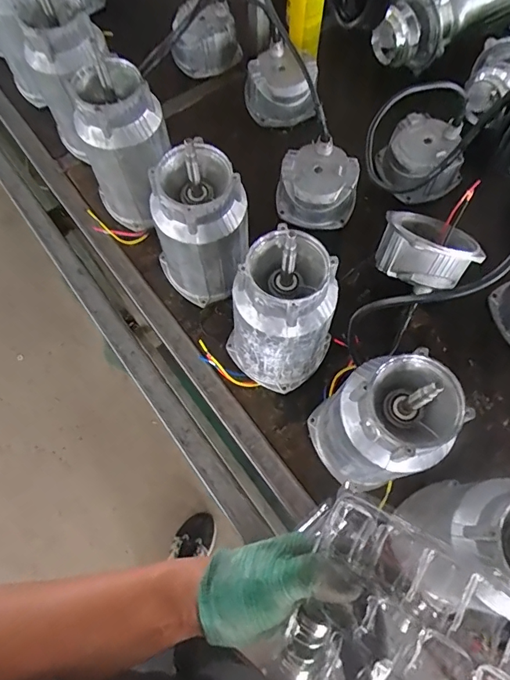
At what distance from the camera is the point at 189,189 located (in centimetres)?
53.0

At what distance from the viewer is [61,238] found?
2.580ft

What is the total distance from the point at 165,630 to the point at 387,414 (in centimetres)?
26.8

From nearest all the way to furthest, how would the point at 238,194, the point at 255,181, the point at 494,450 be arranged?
the point at 238,194
the point at 494,450
the point at 255,181

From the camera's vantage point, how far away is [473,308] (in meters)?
0.668

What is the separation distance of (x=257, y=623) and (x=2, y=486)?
56.51 inches

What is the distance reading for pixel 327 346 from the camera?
2.106 ft

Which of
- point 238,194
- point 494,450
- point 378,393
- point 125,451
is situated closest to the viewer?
point 378,393

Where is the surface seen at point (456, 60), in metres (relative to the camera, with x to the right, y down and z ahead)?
(0.384, -0.533, 0.832)

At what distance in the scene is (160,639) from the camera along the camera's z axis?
0.328 meters

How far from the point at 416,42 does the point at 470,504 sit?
78.6 centimetres

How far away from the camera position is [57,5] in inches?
24.29

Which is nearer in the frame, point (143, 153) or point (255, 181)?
point (143, 153)

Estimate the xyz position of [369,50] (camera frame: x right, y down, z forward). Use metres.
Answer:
(0.216, -0.548, 0.827)

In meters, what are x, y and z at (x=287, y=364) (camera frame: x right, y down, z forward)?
(0.042, 0.032, 0.557)

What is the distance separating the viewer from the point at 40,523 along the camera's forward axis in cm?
145.4

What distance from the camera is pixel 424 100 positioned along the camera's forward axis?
2.483 ft

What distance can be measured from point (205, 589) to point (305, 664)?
8.4 cm

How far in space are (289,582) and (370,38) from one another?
0.919 meters

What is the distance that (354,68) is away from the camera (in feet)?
2.719

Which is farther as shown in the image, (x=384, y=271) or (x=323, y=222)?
(x=323, y=222)

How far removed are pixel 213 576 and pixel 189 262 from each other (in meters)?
0.378

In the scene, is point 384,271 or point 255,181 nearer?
point 384,271
